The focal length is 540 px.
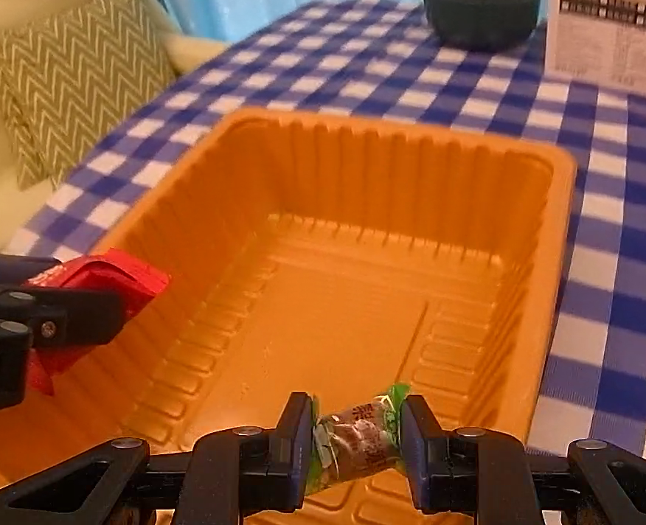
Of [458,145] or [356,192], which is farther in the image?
[356,192]

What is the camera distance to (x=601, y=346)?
10.03 inches

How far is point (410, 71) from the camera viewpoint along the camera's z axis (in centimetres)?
50.7

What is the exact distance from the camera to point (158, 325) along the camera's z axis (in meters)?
0.287

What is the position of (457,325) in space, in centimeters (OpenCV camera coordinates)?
(6.9, 3.3, 27.9)

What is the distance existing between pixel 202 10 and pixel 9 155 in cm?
59.6

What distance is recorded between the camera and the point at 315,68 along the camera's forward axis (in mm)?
531

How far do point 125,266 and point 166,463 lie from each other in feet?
0.362

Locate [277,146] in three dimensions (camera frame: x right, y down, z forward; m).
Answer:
(-0.029, -0.073, 0.342)

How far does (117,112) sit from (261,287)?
957 mm

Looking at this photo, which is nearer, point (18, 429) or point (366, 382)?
point (18, 429)

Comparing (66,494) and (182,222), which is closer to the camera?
(66,494)

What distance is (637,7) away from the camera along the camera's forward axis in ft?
1.281

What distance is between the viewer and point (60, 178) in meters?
1.090

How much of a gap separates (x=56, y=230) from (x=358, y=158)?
9.41 inches

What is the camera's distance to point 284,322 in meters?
0.298

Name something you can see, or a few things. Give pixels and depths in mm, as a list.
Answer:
- small green-ended wrapped candy [358,433]: 135 mm
- red packet [99,282]: 178 mm

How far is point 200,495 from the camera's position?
7.3 cm
